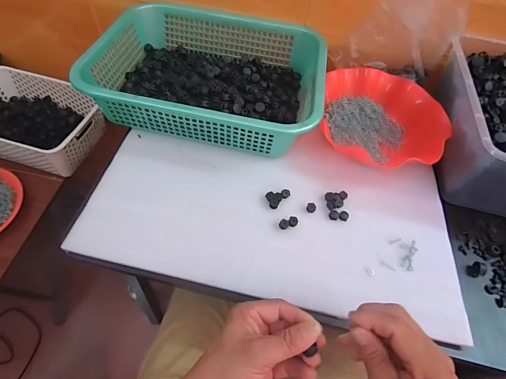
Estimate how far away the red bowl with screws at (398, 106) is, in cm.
55.4
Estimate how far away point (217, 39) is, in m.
0.522
